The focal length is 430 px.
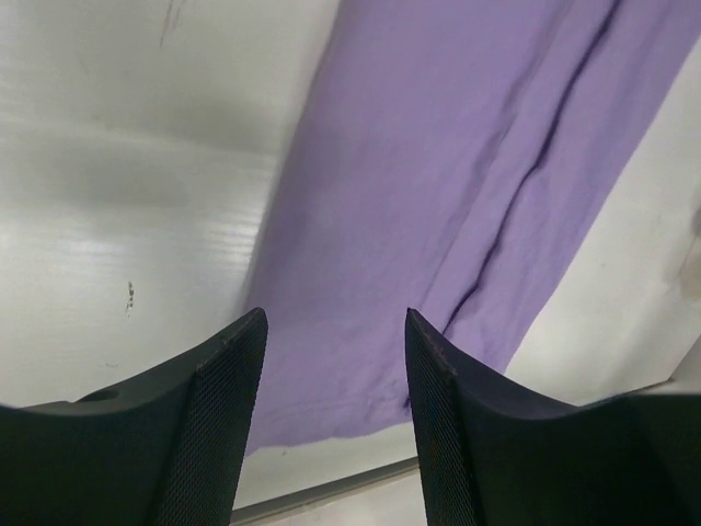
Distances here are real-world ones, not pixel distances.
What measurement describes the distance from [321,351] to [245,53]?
0.519 ft

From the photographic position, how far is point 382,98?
7.41 inches

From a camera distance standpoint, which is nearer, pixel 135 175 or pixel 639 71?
pixel 135 175

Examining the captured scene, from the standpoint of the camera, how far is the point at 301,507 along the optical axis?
1.007ft

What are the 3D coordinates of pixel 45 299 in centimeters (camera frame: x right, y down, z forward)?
(-11.4, 1.2, 15.9)

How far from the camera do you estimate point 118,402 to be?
0.069m

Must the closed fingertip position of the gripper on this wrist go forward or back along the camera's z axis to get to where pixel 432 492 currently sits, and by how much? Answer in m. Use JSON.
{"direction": "back", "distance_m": 0.056}

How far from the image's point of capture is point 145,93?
5.64 inches

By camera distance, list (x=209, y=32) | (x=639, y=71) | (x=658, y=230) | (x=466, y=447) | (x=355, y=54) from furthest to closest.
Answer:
(x=658, y=230), (x=639, y=71), (x=355, y=54), (x=209, y=32), (x=466, y=447)

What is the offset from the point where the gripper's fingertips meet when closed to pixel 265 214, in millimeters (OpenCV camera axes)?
(-31, -40, 38)

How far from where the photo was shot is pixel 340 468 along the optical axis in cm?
31.8

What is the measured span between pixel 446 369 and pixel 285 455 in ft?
0.725

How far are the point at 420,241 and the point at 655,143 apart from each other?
220 mm

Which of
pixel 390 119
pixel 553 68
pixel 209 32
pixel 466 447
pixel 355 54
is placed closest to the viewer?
pixel 466 447

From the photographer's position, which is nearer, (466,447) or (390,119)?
(466,447)

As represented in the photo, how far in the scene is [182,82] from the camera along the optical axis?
14.7 centimetres

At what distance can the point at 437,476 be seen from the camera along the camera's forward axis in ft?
0.284

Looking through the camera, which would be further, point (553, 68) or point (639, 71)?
point (639, 71)

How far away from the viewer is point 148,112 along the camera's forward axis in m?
0.146

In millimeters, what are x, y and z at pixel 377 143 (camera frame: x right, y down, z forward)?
(12, -57, 198)

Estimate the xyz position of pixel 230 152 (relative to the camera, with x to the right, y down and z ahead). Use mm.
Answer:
(-47, -44, 167)

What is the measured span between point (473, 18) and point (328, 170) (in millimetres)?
94

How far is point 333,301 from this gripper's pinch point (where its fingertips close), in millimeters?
84

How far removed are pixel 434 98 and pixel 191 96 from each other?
0.110 meters

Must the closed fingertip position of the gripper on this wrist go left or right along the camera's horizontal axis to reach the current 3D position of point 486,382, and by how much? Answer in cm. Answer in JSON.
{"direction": "right", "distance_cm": 3.3}

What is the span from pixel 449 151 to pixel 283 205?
3.66 inches

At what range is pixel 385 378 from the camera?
0.292m
